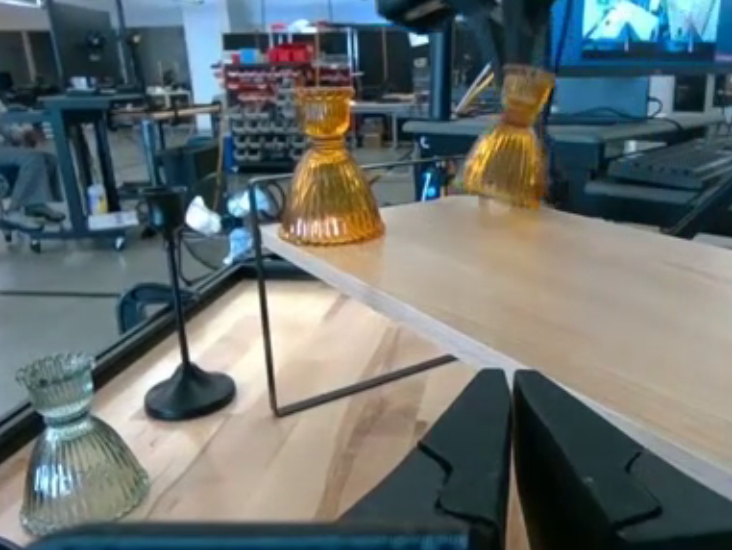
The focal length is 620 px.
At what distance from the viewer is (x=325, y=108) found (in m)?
0.387

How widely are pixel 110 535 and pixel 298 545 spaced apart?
1.1cm

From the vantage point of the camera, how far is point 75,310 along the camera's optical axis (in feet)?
9.163

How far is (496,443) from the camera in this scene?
0.242 feet

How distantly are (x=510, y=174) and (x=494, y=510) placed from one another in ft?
1.305

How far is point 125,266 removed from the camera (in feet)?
10.646

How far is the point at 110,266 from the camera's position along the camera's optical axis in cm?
325.4

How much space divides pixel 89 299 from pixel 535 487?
3057 mm

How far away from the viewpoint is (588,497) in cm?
6.2

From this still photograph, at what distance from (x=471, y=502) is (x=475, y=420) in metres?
0.022

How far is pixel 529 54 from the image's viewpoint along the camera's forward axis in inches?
17.32

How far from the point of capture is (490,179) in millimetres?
441

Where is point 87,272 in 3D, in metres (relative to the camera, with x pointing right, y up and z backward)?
(-1.319, 0.012, -3.186)

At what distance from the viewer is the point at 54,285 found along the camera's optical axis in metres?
3.050

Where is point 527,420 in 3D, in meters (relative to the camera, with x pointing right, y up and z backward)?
(0.023, -0.021, -0.087)

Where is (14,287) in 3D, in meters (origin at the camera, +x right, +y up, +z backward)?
(-1.573, -0.059, -3.044)
